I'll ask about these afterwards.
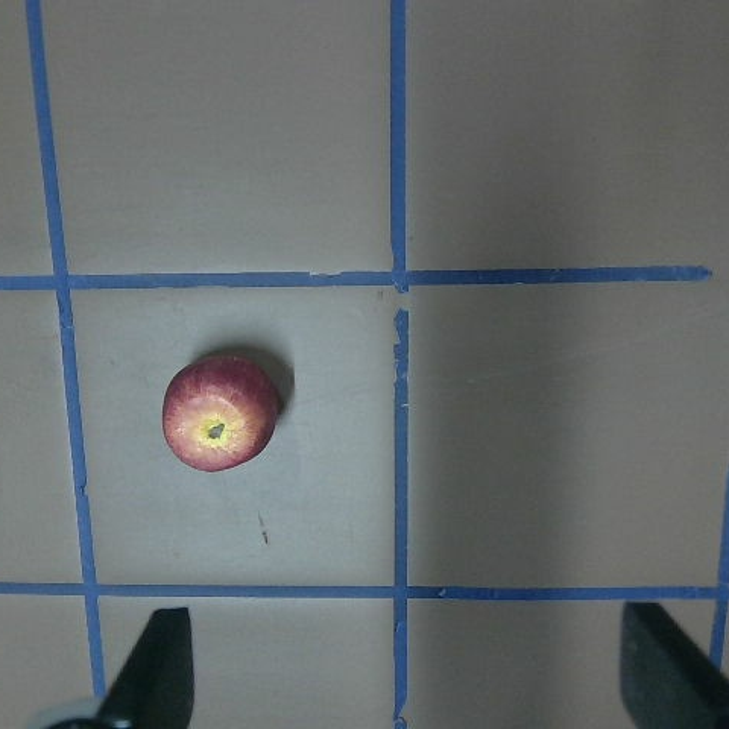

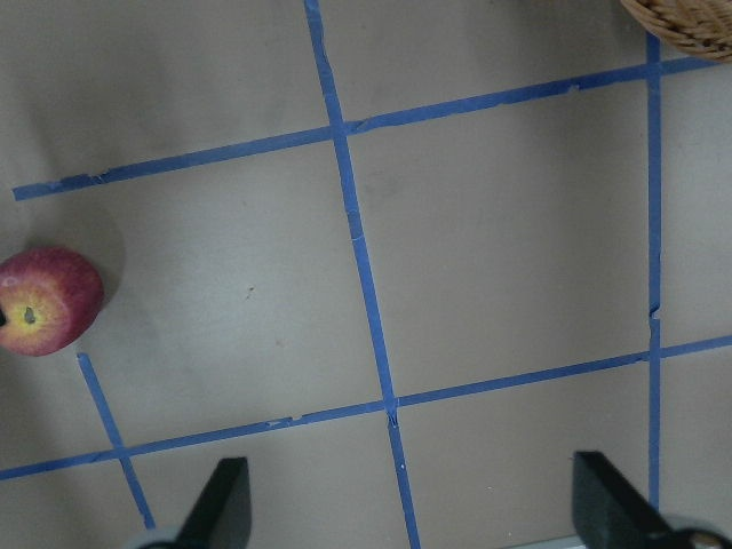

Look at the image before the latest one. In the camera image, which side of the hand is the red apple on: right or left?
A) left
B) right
A)

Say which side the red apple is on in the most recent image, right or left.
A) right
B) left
B)

